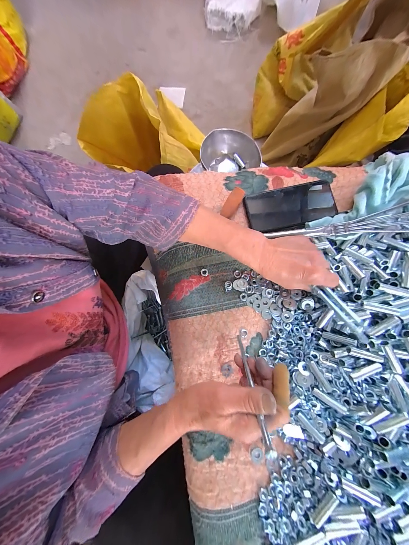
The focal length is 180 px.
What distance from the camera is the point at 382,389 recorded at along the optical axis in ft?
0.796

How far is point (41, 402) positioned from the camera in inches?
6.88

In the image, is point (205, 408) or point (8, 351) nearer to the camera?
point (8, 351)

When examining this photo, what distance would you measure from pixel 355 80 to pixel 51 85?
1382 mm

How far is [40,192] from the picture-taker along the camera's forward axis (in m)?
0.171

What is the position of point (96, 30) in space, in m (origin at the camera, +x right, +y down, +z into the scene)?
(-0.612, -1.372, 1.027)

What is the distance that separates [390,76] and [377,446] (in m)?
0.756

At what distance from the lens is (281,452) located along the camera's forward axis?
0.905 ft

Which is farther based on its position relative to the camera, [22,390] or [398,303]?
[398,303]

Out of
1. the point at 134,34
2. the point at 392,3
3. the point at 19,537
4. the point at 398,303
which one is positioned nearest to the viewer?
the point at 19,537

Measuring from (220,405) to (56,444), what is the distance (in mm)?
173

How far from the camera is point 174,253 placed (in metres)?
0.339

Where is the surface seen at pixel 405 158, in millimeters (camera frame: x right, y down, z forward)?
(318, -180, 287)

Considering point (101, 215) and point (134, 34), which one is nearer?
point (101, 215)

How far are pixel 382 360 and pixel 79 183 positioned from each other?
441mm

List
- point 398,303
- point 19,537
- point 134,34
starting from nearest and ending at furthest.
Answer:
1. point 19,537
2. point 398,303
3. point 134,34

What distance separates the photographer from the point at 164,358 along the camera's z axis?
1.606ft

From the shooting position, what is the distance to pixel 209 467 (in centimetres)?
26.6

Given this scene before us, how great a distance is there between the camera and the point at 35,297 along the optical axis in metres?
0.180

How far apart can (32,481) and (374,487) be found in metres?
0.393

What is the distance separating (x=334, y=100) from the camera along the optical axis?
54.7 cm

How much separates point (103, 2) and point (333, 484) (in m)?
2.005

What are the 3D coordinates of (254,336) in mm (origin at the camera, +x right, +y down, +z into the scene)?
(86, 111, 313)
